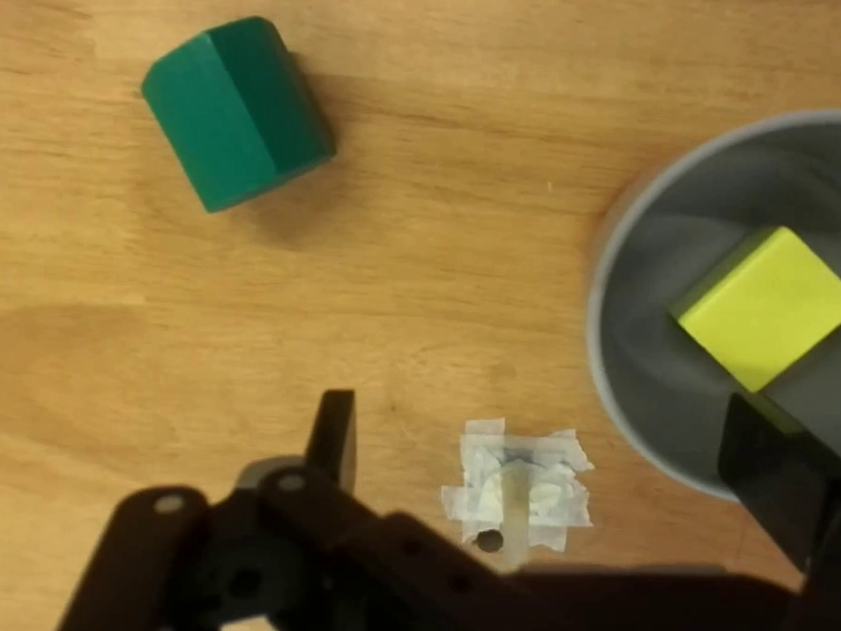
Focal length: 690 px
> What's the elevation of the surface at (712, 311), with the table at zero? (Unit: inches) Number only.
1.1
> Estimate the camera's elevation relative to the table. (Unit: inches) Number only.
8.2
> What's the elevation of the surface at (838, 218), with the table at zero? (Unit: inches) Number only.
0.7
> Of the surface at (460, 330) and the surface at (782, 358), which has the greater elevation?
surface at (782, 358)
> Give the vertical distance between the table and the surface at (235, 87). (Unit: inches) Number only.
1.5
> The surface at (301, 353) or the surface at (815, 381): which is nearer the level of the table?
surface at (301, 353)
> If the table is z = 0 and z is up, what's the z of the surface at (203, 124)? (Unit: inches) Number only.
1.5
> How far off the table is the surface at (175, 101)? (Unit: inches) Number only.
1.5
